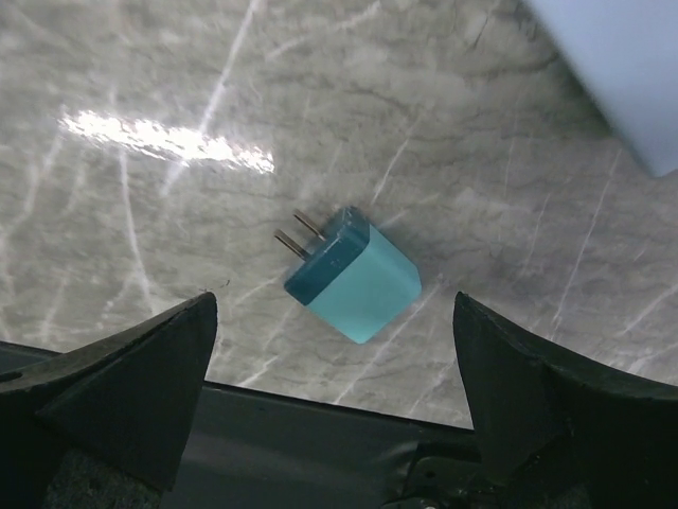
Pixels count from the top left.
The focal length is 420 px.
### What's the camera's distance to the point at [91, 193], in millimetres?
188 mm

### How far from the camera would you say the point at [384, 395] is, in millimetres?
227 mm

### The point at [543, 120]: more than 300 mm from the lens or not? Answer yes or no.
No

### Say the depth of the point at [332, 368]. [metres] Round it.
0.22 m

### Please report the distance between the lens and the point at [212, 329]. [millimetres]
146 mm

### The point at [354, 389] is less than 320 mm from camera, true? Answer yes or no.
Yes

